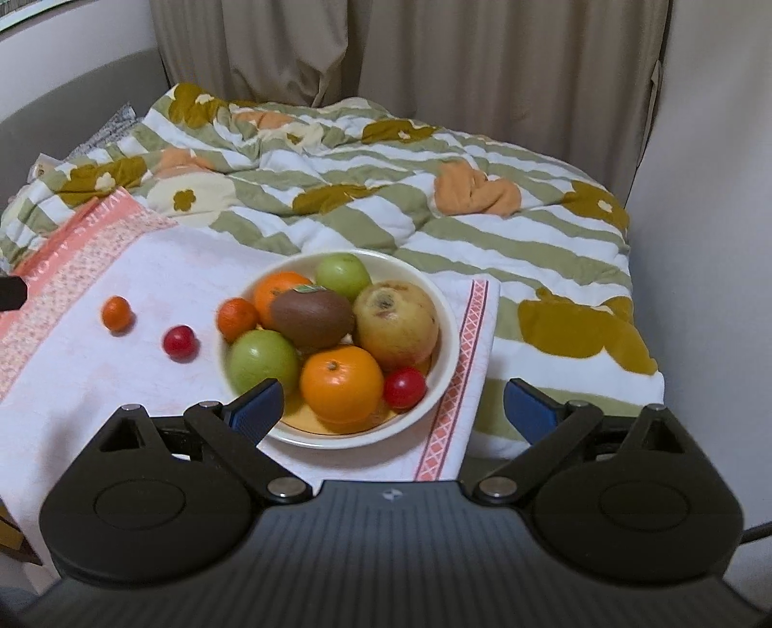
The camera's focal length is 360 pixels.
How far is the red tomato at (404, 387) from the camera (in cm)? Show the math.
Physical span: about 3.3 cm
Edge pixels: (385, 400), (423, 375)
Span in pixels = sqrt((423 - 385)^2 + (400 - 375)^2) = 45 px
Depth = focal length * physical span / span in pixels = 360 * 3.3 / 45 = 26.4 cm
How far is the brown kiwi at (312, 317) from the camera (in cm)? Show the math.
Physical span: about 4.6 cm
Edge pixels: (302, 285), (323, 348)
Span in pixels = sqrt((323 - 302)^2 + (348 - 285)^2) = 66 px
Depth = focal length * physical span / span in pixels = 360 * 4.6 / 66 = 25.1 cm
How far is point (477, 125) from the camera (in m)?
1.227
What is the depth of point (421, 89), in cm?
122.0
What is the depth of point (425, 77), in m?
1.175
